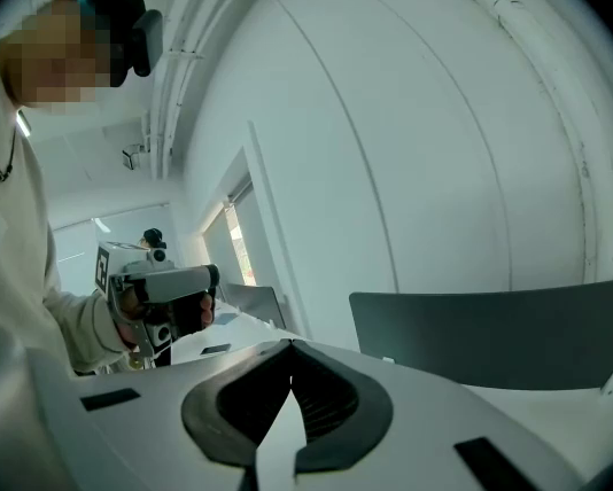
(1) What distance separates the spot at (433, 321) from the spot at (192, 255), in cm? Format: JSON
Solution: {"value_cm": 267.3}
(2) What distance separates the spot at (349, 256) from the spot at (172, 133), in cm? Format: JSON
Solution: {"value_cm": 217.5}
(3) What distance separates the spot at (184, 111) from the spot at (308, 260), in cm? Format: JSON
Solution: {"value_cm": 215.1}
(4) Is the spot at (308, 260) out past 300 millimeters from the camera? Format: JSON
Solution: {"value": true}
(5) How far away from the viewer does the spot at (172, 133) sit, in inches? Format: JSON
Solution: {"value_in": 54.8}
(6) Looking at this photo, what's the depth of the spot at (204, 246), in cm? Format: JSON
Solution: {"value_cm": 230.9}
